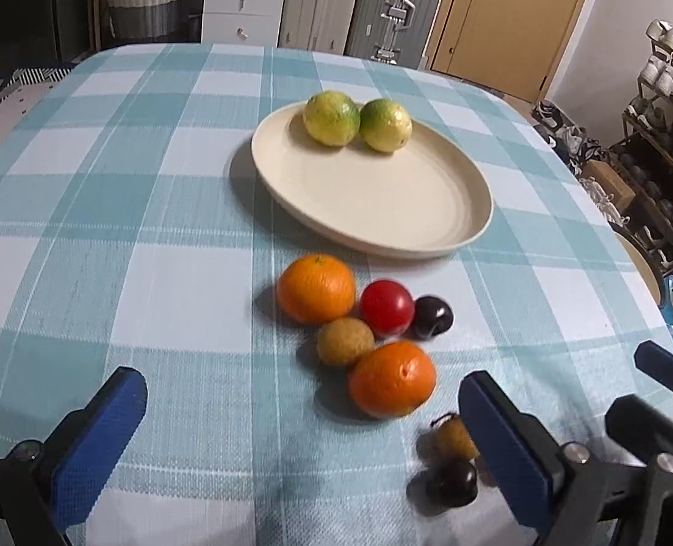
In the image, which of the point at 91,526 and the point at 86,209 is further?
the point at 86,209

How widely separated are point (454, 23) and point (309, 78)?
1.796 metres

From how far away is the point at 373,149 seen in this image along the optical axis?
31.7 cm

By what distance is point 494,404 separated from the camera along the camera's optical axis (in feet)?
0.296

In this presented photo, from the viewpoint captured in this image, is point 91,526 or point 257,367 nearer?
point 91,526

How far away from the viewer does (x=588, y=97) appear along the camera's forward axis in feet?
5.396

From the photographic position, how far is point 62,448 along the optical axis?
58 mm

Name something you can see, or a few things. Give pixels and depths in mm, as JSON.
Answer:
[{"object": "cream plate", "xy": [374, 198], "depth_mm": 275}, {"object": "table", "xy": [69, 247], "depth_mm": 189}, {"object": "small brown fruit", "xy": [345, 342], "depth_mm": 169}, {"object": "dark plum", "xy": [433, 317], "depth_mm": 197}, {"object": "red tomato", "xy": [387, 306], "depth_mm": 187}]

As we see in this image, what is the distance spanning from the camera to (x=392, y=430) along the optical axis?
17.0 cm

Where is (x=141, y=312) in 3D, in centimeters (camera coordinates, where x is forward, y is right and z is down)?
(17.7, -10.1, 2.1)

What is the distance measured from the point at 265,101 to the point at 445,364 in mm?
302

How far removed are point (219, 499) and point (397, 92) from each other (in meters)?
0.469

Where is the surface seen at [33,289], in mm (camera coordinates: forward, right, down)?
(165, -173, 11)

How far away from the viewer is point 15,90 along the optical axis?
41.78 inches

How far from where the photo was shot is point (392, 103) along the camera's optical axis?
29.6 centimetres

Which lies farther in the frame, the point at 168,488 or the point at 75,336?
the point at 75,336

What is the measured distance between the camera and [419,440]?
6.65 inches

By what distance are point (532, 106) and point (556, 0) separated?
2.376ft
